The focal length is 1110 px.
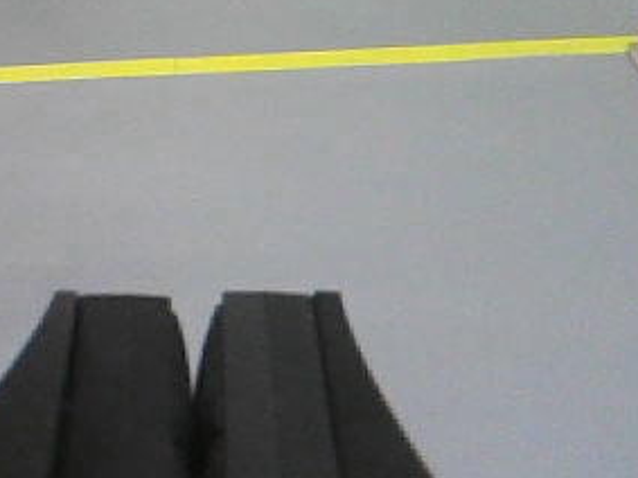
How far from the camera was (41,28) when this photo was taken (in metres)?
1.969

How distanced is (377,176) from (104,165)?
404mm

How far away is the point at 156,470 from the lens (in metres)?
0.105

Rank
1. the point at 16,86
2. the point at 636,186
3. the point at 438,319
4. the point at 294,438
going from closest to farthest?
the point at 294,438 < the point at 438,319 < the point at 636,186 < the point at 16,86

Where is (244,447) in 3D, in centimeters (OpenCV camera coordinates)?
(-0.7, 1.8, 10.2)

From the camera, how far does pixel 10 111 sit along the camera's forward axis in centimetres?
175.5

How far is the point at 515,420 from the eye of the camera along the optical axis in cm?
129.8

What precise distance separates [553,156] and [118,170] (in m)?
0.638

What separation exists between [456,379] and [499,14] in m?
0.888

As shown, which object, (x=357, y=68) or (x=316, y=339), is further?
(x=357, y=68)

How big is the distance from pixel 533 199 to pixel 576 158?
0.399 feet

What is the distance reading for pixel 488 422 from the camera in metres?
1.294

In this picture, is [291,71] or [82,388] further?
[291,71]

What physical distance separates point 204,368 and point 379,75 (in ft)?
5.764

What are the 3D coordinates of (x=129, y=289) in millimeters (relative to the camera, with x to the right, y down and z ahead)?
(-243, 67, 1443)

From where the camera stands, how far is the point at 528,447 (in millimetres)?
1271

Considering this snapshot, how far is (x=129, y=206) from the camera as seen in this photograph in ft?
5.159

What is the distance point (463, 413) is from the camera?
4.282ft

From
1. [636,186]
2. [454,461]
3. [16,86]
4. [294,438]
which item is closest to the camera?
[294,438]

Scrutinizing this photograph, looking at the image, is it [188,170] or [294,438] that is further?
[188,170]

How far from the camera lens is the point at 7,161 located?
1.651 meters

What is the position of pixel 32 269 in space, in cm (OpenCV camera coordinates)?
(-37.8, 4.3, 146.7)

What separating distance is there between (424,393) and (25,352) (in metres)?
1.225
